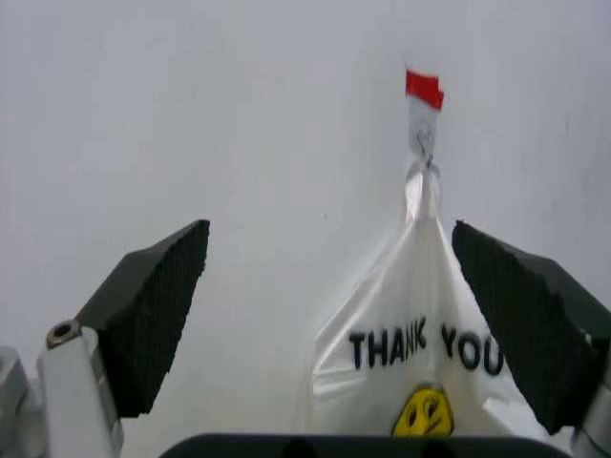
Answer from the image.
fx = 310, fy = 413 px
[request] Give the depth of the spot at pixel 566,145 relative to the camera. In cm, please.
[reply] Around 48.6 cm
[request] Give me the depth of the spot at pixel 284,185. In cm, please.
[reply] Around 36.1 cm
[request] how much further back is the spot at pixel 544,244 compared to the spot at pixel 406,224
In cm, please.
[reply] Around 7.9 cm
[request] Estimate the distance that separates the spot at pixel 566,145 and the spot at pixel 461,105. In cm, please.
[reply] Around 20.7 cm
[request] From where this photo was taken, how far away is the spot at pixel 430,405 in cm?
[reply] Around 41.9 cm
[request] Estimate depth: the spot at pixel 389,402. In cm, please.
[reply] Around 37.8 cm
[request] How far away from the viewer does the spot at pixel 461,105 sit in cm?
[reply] Around 42.7 cm
